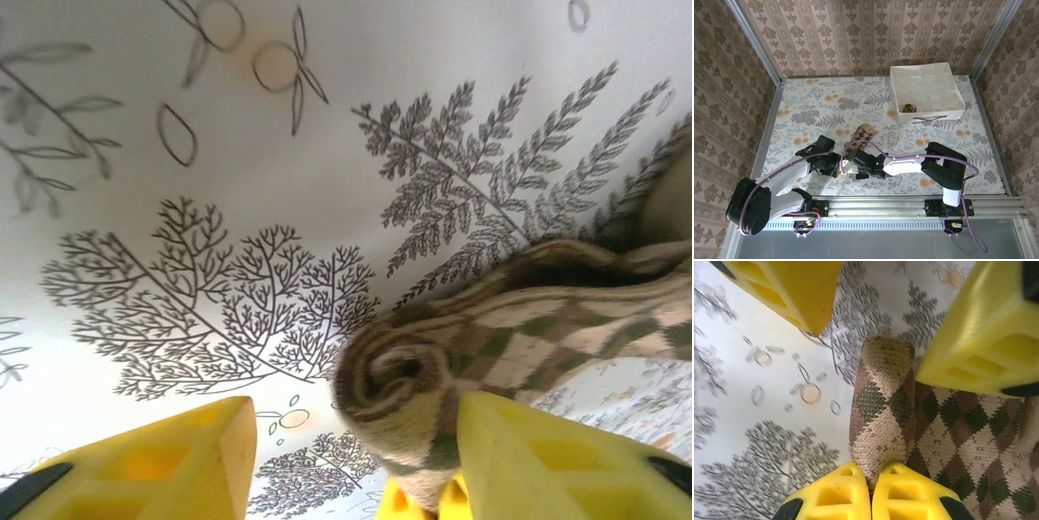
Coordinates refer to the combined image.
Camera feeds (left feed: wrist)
how far apart the spot at pixel <548, 205> and the tight roll seen at <402, 392>
Measure in centimetres. Reply in plain English.
Answer:
Straight-line distance, the spot at pixel <548, 205> to the tight roll seen at <402, 392>: 5.7 cm.
Quick one: depth of the spot at pixel <548, 205> (centimetres)? Answer in a sentence.
Answer:
The estimated depth of the spot at pixel <548, 205> from the camera is 10.2 cm.
Find the depth of the tight roll seen at <402, 392>. Measure in centimetres. Answer in a sentence.
Answer:
The camera is separated from the tight roll seen at <402, 392> by 9.7 cm.
The spot at pixel <422, 113> and the spot at pixel <229, 350>: which one is nearer to the camera? Answer in a sentence.
Answer:
Between the spot at pixel <422, 113> and the spot at pixel <229, 350>, the one that comes first in depth is the spot at pixel <422, 113>.
